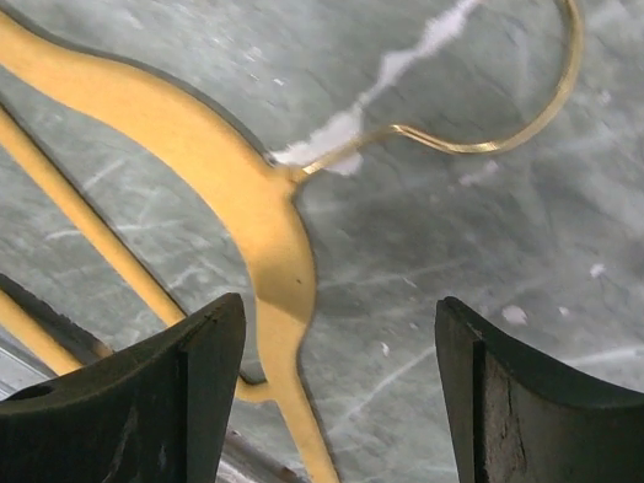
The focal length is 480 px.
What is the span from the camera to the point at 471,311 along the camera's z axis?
124 millimetres

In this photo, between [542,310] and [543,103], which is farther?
[542,310]

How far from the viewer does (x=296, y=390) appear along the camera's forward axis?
18.9 centimetres

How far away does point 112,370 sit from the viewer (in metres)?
0.09

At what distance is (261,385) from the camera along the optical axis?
0.635ft

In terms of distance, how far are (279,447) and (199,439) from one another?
0.390 ft

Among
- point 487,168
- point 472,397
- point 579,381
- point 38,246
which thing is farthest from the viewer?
point 38,246

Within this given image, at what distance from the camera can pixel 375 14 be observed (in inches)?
4.48

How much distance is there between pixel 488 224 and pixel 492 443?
0.07 m

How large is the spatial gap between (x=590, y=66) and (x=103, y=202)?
0.15m

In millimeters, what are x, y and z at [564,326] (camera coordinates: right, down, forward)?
(80, 28, 152)

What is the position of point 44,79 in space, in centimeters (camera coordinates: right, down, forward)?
(-7.6, -4.5, 13.9)

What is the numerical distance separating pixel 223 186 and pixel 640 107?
0.11 meters

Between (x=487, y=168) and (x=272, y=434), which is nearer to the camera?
(x=487, y=168)

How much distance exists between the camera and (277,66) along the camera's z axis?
12.5cm

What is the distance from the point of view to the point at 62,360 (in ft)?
0.67

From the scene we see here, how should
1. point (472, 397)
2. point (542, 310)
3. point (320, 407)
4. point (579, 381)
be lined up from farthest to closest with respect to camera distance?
point (320, 407) → point (542, 310) → point (472, 397) → point (579, 381)

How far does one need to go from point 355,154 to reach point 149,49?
0.06 metres

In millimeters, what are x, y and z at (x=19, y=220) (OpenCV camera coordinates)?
(-103, -7, 172)

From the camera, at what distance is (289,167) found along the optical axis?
14.0 cm

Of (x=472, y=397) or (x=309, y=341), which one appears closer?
(x=472, y=397)

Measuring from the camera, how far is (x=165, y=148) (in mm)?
144

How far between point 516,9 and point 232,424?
0.628 ft
